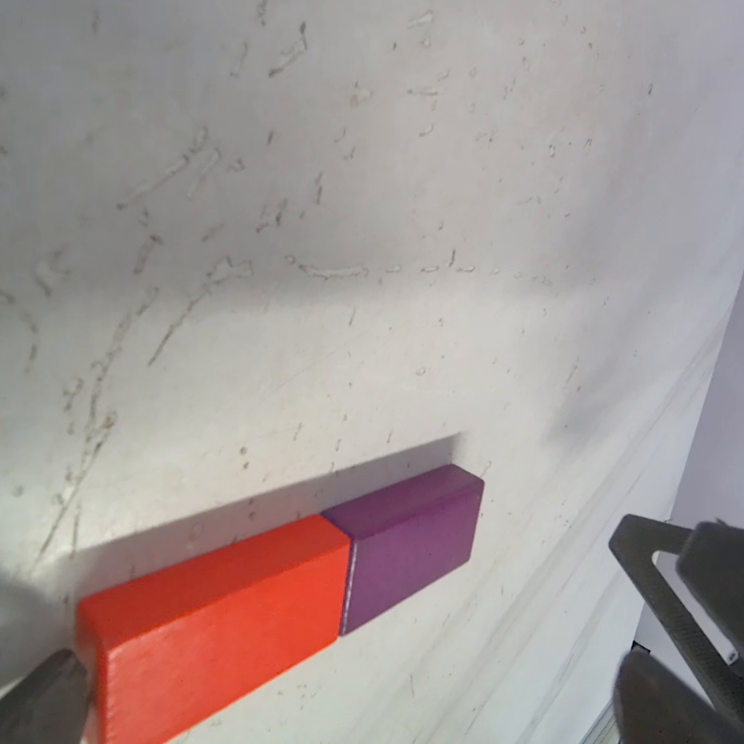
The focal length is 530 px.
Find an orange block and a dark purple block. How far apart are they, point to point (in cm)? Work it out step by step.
Orange block: pixel (198, 631), depth ≈ 10.6 cm
Dark purple block: pixel (407, 526), depth ≈ 14.7 cm
Offset in the image plane ≈ 4.7 cm
Depth offset = 14.7 - 10.6 = 4.1 cm
Distance = √(offset in the image plane² + depth offset²) = √(4.7² + 4.1²) = 6.2 cm
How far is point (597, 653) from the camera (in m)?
0.423
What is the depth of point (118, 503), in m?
0.101
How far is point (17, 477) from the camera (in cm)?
8.7
